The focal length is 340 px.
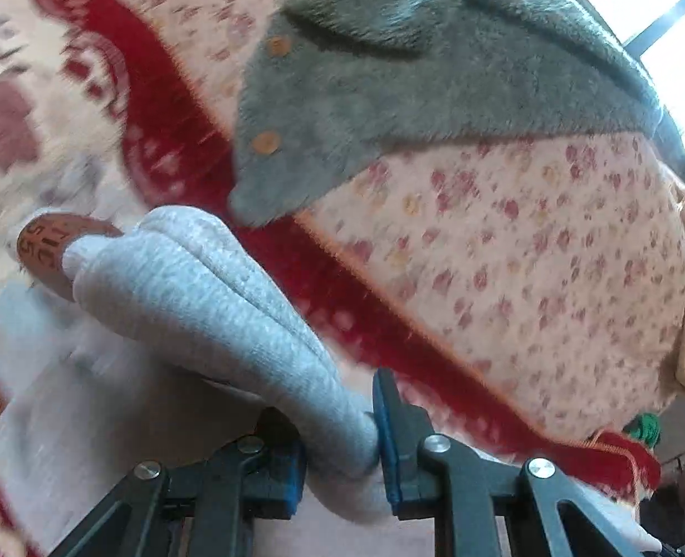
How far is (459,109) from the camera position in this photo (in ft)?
1.135

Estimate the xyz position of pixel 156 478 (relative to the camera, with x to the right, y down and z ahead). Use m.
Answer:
(-0.041, 0.044, 0.058)

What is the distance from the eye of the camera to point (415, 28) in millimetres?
293

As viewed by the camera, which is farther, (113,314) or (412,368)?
(412,368)

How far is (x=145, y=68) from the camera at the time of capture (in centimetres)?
28.0

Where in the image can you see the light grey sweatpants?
(212, 298)

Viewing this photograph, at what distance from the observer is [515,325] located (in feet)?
1.524

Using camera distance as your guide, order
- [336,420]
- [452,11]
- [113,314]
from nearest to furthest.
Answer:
[113,314] → [336,420] → [452,11]

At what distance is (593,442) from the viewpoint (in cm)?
54.3

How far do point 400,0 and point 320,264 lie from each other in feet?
1.068

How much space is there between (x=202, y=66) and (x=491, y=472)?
0.447 meters

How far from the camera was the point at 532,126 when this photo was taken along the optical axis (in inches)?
14.10

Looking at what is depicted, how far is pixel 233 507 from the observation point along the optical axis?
0.054 metres

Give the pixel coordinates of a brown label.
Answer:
[48,248]

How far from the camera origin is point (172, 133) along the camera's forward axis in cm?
31.9

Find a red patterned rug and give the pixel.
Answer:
[12, 137]

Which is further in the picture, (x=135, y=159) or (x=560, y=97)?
(x=560, y=97)

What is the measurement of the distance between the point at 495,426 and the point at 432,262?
289mm

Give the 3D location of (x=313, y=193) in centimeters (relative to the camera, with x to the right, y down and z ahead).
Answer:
(-3.2, -9.4, 36.5)

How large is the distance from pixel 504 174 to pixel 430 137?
13.3cm
